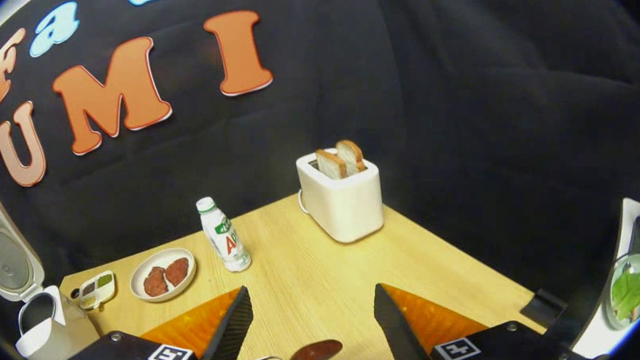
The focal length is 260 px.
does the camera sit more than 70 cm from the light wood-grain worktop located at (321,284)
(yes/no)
no

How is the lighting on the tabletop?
Bright and fairly even

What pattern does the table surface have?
Light wood grain

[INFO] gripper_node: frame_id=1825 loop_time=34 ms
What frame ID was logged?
1825

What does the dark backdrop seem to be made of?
It seems to be made of black fabric.

